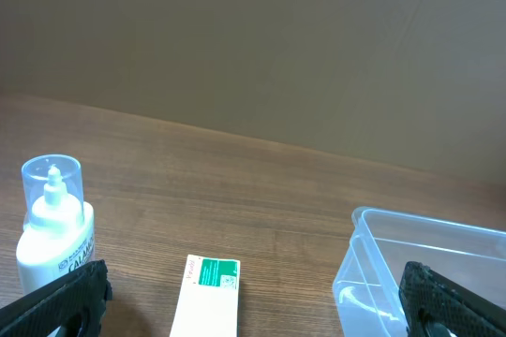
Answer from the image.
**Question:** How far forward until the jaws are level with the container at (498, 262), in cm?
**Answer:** 17.6 centimeters

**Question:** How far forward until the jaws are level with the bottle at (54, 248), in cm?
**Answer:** 7.4 centimeters

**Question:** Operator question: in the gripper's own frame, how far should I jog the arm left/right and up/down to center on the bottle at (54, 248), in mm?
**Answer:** 124 millimeters to the left, 54 millimeters down

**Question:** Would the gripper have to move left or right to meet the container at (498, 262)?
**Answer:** right

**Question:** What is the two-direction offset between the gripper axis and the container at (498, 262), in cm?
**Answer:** 25.9 centimeters to the right, 16.0 centimeters down

